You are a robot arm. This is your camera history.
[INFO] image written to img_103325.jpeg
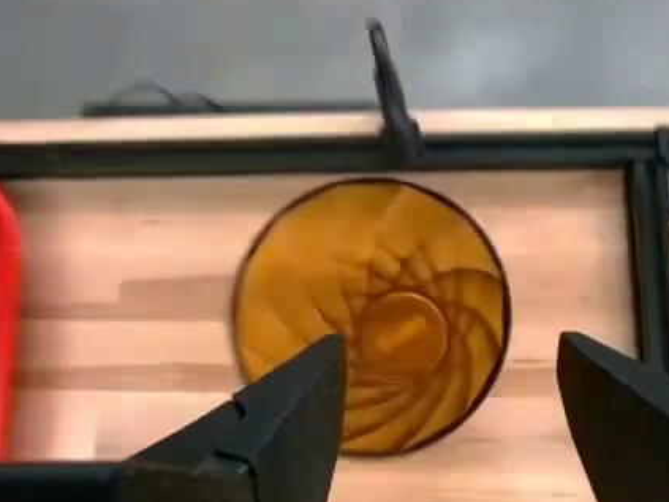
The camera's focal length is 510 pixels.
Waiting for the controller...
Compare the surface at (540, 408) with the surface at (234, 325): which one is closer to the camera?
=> the surface at (540, 408)
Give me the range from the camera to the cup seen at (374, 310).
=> 0.316m
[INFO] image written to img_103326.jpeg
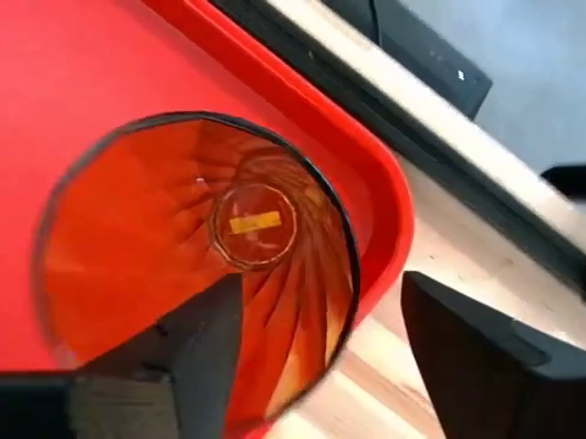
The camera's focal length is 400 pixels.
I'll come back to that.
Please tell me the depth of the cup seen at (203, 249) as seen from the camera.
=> 0.266m
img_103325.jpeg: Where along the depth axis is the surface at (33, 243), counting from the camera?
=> 0.369m
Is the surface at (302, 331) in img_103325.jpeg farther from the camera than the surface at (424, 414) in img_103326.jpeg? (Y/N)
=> Y
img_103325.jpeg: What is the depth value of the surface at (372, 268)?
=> 0.322m
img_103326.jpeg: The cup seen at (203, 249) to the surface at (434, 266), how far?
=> 0.157m
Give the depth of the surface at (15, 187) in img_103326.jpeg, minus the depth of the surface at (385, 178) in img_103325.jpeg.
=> -0.066m
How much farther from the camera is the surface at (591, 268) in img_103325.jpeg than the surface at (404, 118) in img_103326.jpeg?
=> 0.048m
